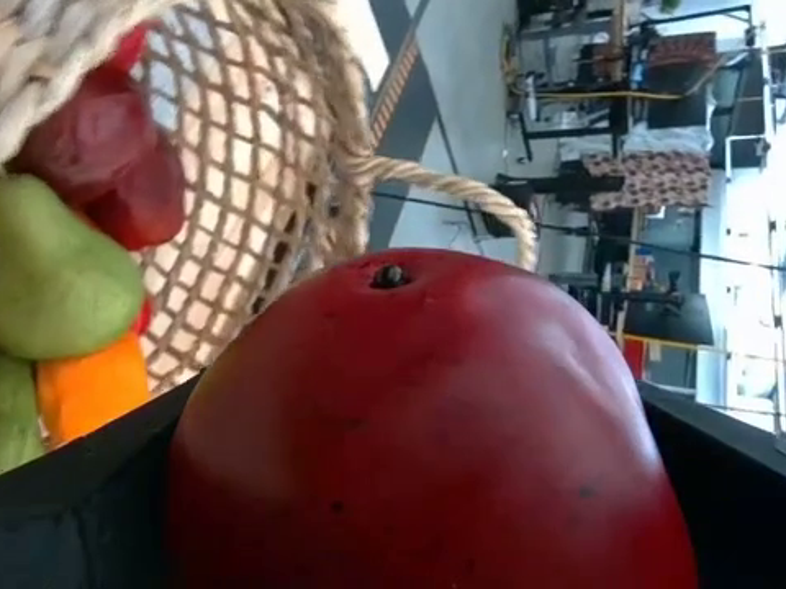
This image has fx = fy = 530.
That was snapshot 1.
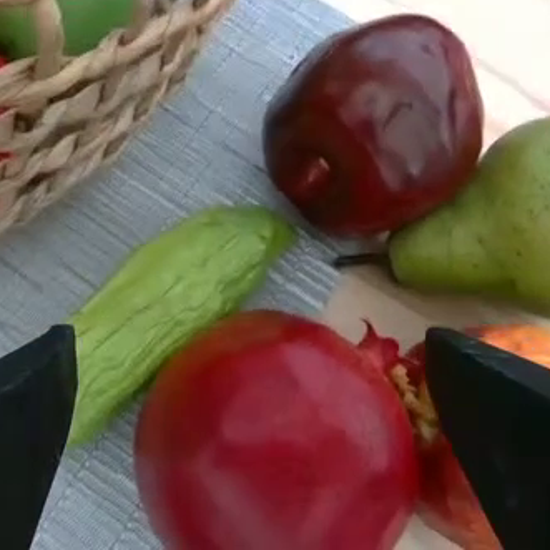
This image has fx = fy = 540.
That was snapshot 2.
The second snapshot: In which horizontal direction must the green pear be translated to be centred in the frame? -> Left
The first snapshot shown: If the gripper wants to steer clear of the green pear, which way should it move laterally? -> Right
